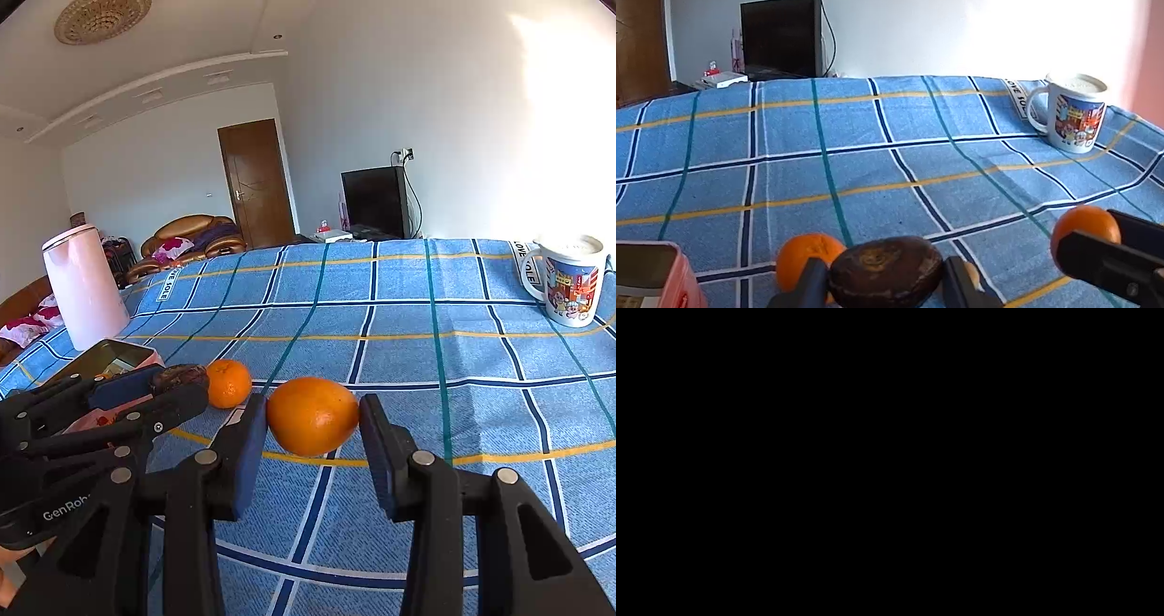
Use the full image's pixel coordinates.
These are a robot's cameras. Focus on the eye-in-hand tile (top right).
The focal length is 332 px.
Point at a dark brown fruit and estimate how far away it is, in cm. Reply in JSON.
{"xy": [886, 283], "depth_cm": 10.7}
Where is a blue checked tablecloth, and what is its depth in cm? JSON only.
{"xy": [840, 159], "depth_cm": 35.1}
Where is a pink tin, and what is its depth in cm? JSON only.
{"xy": [677, 299], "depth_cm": 13.8}
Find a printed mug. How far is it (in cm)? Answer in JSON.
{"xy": [1076, 119], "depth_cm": 38.0}
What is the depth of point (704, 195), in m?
0.28
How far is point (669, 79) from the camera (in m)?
3.52
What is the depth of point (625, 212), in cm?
24.8
